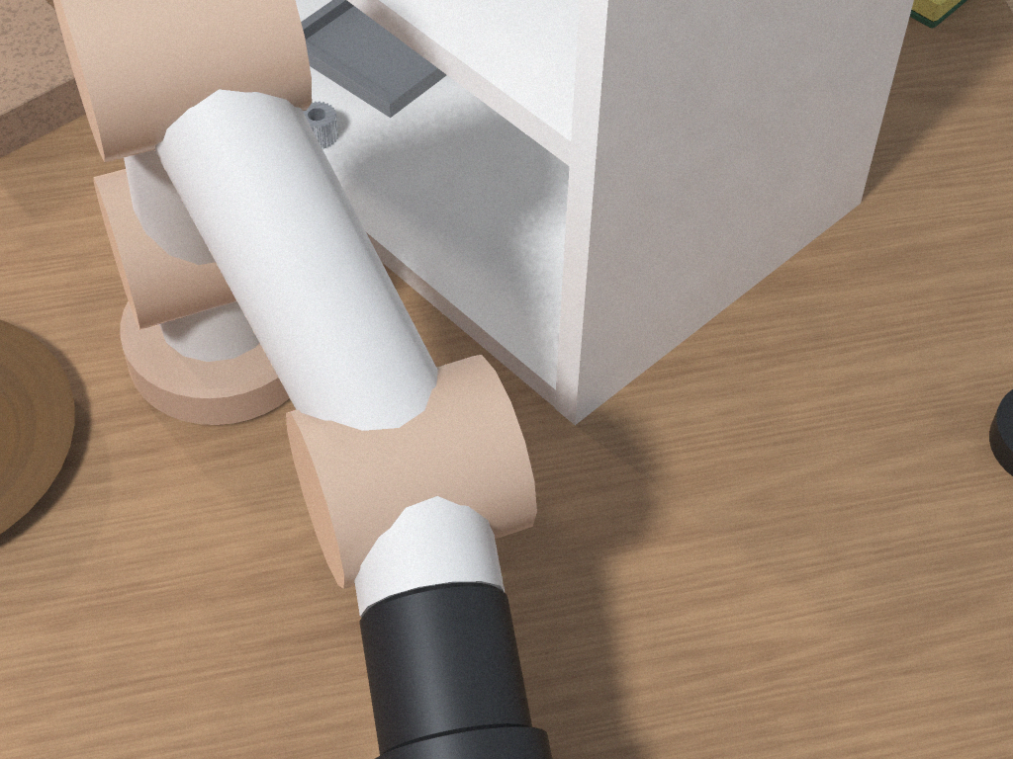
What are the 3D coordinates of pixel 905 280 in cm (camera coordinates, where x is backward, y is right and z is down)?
(-110.3, 26.4, -6.6)

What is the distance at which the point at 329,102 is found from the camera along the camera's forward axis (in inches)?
46.18

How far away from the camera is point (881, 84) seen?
1.05m

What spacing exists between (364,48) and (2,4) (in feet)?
0.86

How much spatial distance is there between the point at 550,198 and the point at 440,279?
102 millimetres

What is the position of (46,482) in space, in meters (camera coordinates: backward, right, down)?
(-0.974, -0.269, 0.060)

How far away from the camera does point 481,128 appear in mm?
1159

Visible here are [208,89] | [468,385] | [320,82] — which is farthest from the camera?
[320,82]

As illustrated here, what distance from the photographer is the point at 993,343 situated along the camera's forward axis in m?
1.07

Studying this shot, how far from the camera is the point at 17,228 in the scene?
1120 mm

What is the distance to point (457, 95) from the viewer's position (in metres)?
1.18

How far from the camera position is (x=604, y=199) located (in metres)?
0.88

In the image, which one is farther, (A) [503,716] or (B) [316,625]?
(B) [316,625]

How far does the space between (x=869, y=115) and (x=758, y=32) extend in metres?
0.20

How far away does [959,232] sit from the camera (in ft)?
3.71

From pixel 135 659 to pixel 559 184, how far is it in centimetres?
42.7

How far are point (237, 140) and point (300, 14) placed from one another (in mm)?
502

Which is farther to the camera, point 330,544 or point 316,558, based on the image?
point 316,558

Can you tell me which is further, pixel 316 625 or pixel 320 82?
pixel 320 82

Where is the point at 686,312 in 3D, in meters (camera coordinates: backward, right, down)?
(-1.044, 0.112, -0.042)

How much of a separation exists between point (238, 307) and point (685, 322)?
28.0cm

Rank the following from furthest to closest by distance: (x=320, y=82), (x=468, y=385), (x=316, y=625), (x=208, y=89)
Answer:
(x=320, y=82), (x=316, y=625), (x=468, y=385), (x=208, y=89)

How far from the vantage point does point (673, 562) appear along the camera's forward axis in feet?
3.17
